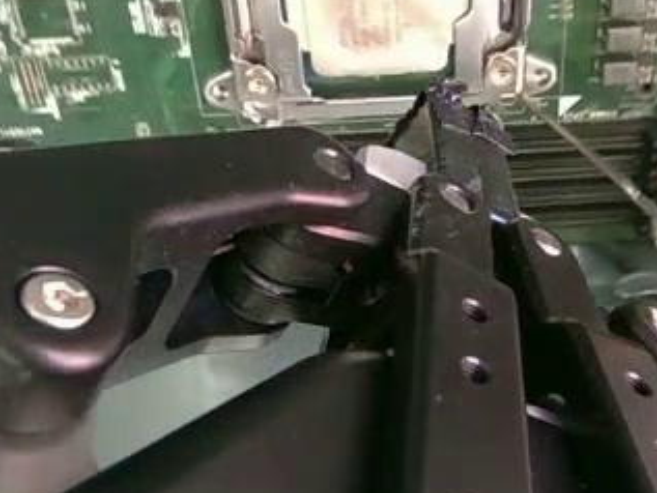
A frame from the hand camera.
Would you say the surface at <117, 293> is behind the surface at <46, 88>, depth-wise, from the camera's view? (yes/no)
no
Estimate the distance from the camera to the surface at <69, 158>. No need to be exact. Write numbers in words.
nine centimetres
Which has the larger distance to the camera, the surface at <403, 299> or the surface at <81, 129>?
the surface at <81, 129>
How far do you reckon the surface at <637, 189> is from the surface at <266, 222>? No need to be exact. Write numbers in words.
eighteen centimetres
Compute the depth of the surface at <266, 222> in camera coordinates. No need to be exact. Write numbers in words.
ten centimetres
